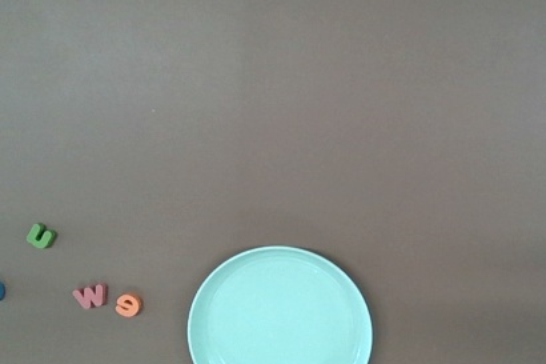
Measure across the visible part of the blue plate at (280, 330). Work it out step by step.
Real span ≈ 19.6 cm
Edges: (188, 334), (370, 334)
Span in the image = 370 - 188 = 182 px
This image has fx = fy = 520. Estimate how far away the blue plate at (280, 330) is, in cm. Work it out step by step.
Depth = focal length · real span / span in the image = 520 · 19.6 / 182 = 56.0 cm
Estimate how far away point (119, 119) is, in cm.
54.8
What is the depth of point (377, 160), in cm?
54.2
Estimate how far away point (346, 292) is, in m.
0.551
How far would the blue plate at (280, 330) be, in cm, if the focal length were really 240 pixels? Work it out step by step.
Depth = focal length · real span / span in the image = 240 · 19.6 / 182 = 25.8 cm
